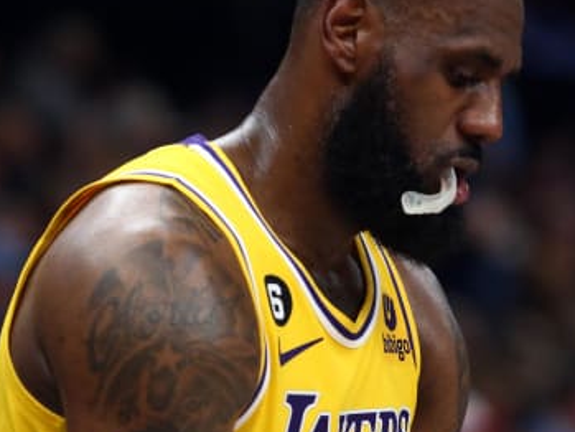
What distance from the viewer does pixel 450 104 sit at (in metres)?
5.42

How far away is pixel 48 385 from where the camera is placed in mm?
5171

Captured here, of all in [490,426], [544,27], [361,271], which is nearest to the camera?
[361,271]

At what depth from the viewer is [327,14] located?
5530mm

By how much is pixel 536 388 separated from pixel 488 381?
98 centimetres

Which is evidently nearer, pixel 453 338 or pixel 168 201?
pixel 168 201

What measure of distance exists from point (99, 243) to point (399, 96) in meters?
0.60

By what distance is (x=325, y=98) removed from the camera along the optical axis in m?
5.60

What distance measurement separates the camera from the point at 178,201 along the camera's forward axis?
5.29 m

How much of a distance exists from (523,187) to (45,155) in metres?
6.69

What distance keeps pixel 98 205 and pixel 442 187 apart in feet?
1.92

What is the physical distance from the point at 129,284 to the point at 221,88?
16.8 meters

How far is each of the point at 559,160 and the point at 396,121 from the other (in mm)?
19894

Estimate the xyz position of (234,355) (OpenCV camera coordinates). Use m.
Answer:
(-0.07, 0.19, 5.02)

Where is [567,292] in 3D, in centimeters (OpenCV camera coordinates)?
(156, 43, 2102)

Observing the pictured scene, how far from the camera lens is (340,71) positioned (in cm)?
555

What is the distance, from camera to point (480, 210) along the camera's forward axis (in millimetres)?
21211

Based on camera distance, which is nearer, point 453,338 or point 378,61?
point 378,61

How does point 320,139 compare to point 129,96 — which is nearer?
point 320,139

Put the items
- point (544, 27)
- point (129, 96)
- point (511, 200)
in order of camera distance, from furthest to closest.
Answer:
point (544, 27)
point (511, 200)
point (129, 96)

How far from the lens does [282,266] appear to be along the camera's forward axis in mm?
5516

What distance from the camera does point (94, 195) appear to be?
5330mm

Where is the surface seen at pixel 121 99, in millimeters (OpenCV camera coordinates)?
(-851, -594, 19319)
